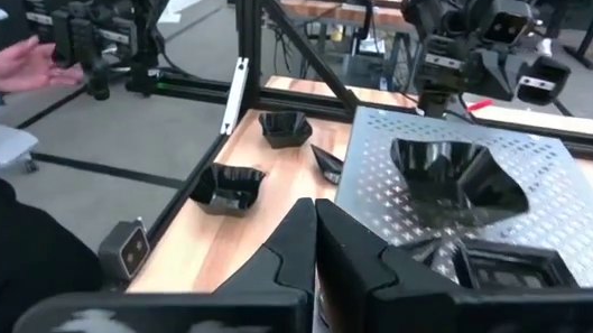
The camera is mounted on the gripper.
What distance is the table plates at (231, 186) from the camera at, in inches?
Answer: Around 20.7 inches
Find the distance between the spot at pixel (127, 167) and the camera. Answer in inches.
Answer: Around 78.6 inches
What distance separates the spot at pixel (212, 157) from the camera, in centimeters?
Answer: Around 60.8 centimeters
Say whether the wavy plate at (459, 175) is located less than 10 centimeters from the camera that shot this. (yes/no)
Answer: No
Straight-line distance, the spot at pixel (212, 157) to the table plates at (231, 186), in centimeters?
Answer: Around 10.5 centimeters
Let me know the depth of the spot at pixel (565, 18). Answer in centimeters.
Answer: Around 404.7 centimeters
